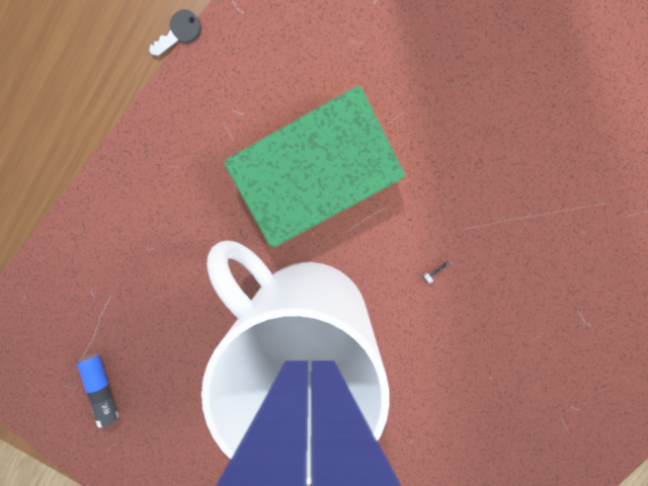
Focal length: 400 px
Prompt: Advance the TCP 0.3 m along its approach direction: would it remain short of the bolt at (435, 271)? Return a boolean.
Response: false

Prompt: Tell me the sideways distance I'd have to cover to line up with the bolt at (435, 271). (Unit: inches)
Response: Around 3.4 in to the right.

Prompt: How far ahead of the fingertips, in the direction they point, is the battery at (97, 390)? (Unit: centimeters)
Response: About 16.8 cm.

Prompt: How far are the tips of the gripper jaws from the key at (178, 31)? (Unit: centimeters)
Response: Something like 24.8 cm.

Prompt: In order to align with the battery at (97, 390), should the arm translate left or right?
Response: Left, I think.

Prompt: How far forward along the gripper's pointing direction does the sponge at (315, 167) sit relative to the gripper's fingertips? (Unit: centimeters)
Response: Estimated 13.4 cm.

